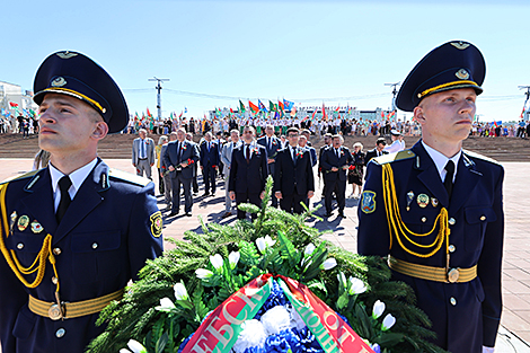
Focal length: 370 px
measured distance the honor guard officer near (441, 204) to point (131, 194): 40.0 inches
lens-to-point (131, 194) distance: 46.9 inches
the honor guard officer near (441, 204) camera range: 47.9 inches
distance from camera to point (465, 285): 47.6 inches
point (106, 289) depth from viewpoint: 44.6 inches
